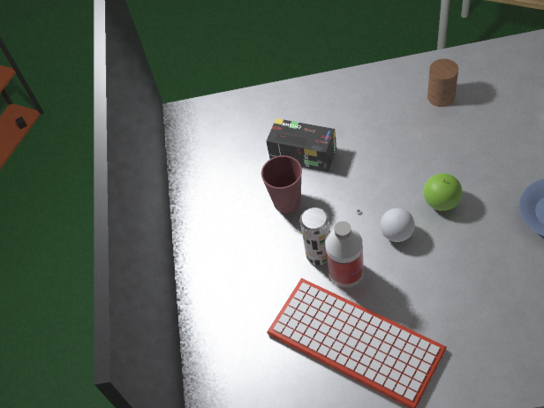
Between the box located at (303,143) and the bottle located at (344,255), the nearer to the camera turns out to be the bottle.
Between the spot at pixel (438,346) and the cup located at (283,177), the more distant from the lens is the cup located at (283,177).
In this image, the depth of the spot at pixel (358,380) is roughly 4.2 ft.
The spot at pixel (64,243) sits 8.5 ft from the camera.
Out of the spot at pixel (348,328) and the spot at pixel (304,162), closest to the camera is the spot at pixel (348,328).
